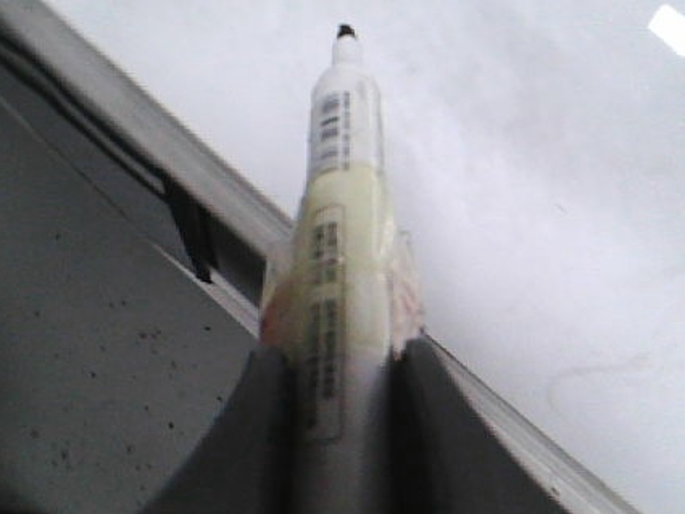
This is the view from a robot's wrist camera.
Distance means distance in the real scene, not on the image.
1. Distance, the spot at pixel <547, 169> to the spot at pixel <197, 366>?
approximately 93.2 cm
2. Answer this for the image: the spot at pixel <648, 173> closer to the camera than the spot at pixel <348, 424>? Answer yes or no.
no
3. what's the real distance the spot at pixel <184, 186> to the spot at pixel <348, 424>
approximately 22.6 cm
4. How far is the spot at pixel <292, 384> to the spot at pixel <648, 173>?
approximately 16.6 cm
